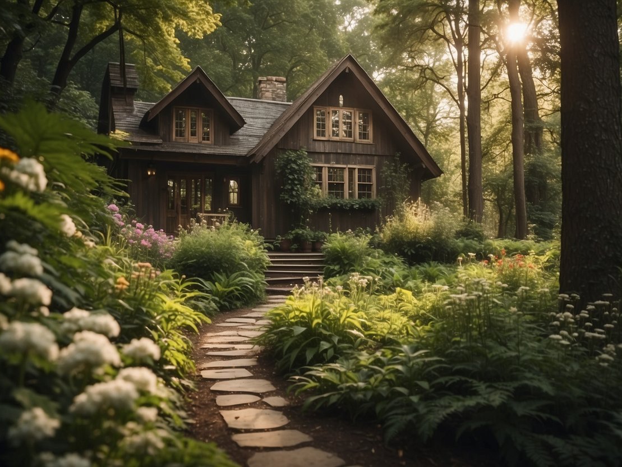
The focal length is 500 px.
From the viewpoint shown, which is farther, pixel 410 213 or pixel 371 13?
pixel 371 13

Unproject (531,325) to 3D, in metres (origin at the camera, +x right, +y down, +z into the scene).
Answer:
(1.80, 0.75, 4.11)

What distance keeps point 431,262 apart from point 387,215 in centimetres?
532

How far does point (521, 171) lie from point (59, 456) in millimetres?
17475

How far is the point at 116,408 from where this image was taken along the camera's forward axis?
1681mm

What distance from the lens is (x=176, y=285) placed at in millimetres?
5965

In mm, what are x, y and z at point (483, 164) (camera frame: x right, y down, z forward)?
(9653, -3854, 28102)

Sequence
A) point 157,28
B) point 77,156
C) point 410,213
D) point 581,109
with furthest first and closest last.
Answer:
point 410,213 > point 157,28 > point 581,109 > point 77,156

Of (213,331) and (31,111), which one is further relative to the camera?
(213,331)

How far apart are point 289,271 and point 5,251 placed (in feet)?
32.0

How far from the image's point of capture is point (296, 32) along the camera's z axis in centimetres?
2896

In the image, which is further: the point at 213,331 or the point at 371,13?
the point at 371,13

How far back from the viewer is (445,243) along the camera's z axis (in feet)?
42.2

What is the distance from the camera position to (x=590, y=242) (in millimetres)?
4911

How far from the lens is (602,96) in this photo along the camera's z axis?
507cm

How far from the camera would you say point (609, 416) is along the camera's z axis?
3.21 metres

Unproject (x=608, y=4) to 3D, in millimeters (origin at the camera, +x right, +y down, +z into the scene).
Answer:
(3006, -2318, 5097)

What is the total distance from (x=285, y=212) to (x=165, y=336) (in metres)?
12.1

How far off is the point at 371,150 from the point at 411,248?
5656 mm

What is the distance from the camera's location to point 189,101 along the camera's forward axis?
16117 millimetres

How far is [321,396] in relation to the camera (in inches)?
146

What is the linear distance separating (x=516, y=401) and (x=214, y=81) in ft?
88.5

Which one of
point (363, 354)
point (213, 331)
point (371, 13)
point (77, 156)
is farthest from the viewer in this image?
point (371, 13)
